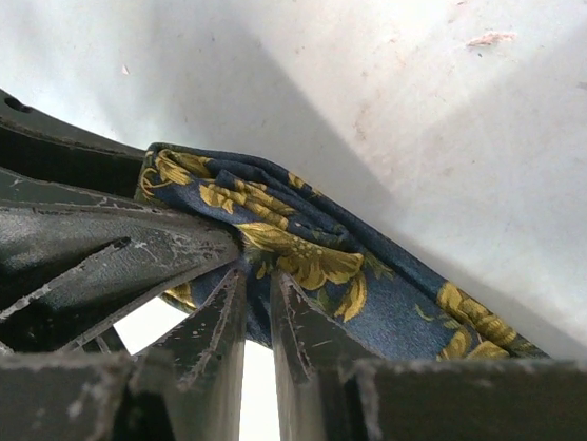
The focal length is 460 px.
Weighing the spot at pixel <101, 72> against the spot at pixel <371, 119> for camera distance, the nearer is the spot at pixel <371, 119>.
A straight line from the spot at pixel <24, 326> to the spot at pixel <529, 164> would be 15.8 centimetres long.
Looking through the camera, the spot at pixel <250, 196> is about 14.9 centimetres away.
